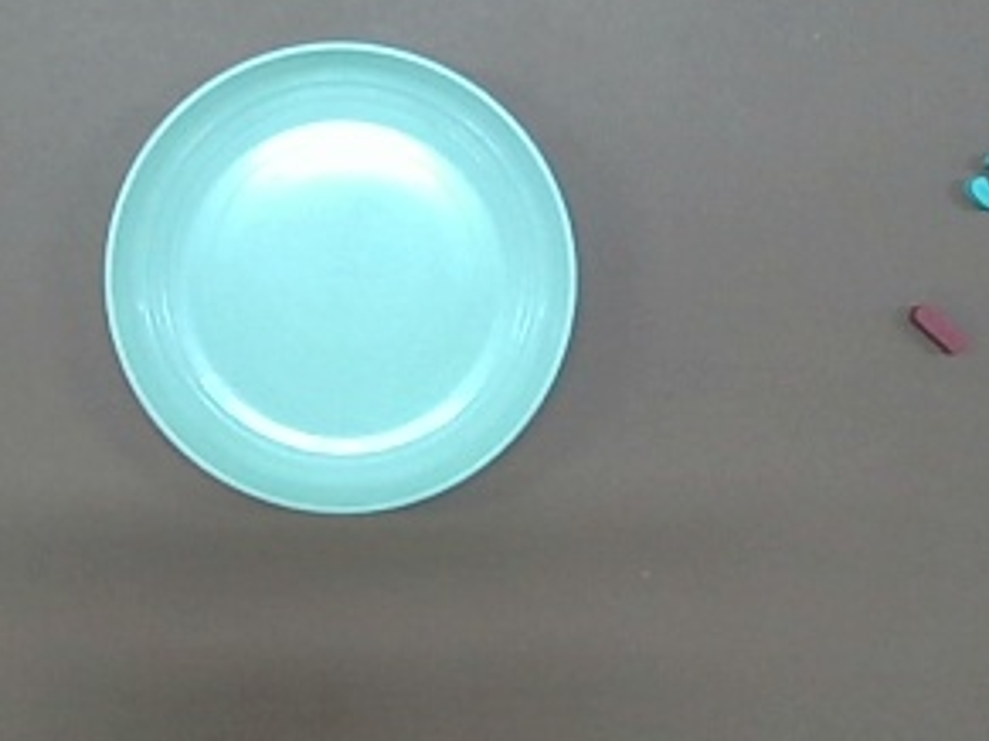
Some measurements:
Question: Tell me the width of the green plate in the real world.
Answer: 19.7 centimetres

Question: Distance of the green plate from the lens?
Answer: 56.9 centimetres

